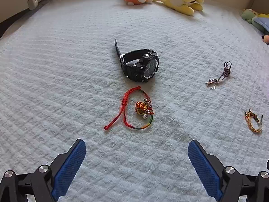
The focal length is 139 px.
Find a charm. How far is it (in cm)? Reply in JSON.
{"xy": [136, 108], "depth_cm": 20.9}
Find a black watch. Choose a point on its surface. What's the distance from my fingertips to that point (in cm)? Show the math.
Where the fingertips would meet: at (137, 139), depth ≈ 13.1 cm
Black watch: at (140, 63), depth ≈ 22.5 cm
Ahead = object depth - fingertip depth = 22.5 - 13.1 = 9.4 cm
Right of the fingertips ≈ 0.5 cm
Down from the fingertips ≈ -10.0 cm
Distance = √(ahead² + right² + down²) = √(9.4² + 0.5² + (-10.0)²) = 13.7 cm
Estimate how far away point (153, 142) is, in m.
0.19
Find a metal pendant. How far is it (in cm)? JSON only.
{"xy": [220, 76], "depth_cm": 27.9}
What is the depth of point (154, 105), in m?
0.22
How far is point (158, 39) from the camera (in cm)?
33.4
